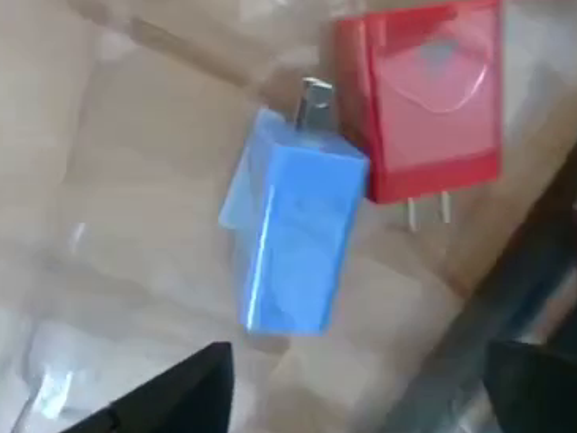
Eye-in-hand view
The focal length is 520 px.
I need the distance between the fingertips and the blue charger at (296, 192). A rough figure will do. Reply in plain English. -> From the end effector fingertips to the blue charger at (296, 192) it is 52 millimetres.
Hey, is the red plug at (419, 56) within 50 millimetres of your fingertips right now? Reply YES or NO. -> NO
